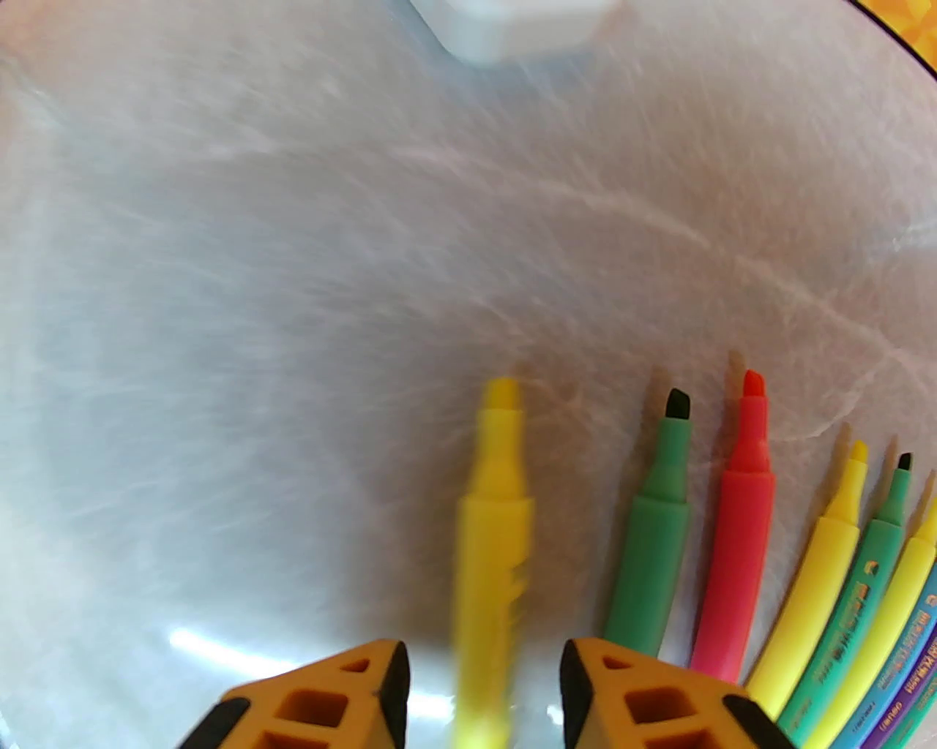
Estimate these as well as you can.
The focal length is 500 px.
Q: Which way should the camera turn, left or right, for the smooth green marker pen at x=646, y=586 to still be visible after whatever is at the centre of the current view has left the frame?
A: right
Q: Asked to hand over the left-hand one of the two as seen in the picture, which would you give, the yellow pen at x=495, y=513 or the smooth green marker pen at x=646, y=586?
A: the yellow pen
Q: Of the red pen at x=747, y=500 and the yellow pen at x=495, y=513, how many sit further left in the photo than the yellow pen at x=495, y=513: none or one?
A: none
